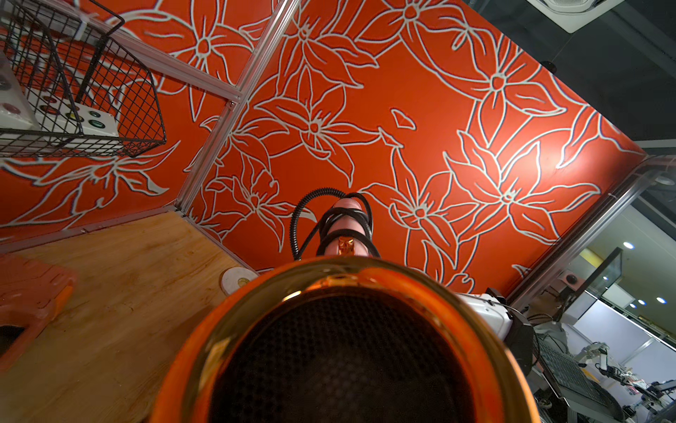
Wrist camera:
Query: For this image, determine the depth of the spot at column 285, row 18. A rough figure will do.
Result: Roughly 0.68 metres.
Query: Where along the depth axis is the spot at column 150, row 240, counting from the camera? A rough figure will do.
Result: Roughly 0.60 metres.
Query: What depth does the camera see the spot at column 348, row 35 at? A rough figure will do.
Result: Roughly 0.67 metres.
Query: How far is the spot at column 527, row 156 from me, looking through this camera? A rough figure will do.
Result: Roughly 0.66 metres.
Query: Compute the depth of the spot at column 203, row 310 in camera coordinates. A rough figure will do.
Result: Roughly 0.55 metres.
